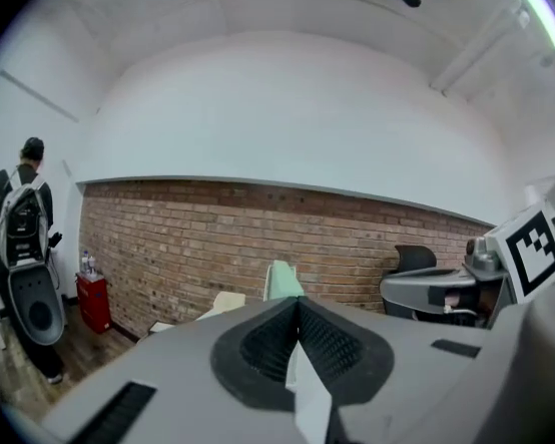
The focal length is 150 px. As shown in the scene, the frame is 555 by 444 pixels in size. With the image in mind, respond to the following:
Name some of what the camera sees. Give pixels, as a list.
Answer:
- folder [282, 282]
- backpack [21, 229]

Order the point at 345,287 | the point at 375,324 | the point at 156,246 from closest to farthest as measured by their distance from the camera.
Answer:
the point at 375,324 < the point at 345,287 < the point at 156,246

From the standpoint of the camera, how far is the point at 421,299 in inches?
3.75

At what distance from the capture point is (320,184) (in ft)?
2.47

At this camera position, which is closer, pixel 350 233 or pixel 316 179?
pixel 316 179

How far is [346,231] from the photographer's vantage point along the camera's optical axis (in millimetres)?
859

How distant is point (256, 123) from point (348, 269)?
1029 mm

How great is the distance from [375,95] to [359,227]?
3.153 ft

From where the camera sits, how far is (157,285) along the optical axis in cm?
90.2

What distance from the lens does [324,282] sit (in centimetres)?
84.2

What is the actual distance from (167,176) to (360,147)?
3.886 ft

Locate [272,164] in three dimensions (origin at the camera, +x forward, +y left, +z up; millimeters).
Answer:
(776, 27, 303)

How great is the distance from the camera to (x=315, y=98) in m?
0.78

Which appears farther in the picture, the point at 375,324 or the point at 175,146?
the point at 175,146

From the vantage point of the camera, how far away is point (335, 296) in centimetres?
83.0

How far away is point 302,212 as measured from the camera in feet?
2.90

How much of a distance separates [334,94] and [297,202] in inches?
30.43

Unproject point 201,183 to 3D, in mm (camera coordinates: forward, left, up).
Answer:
(936, 498, 248)
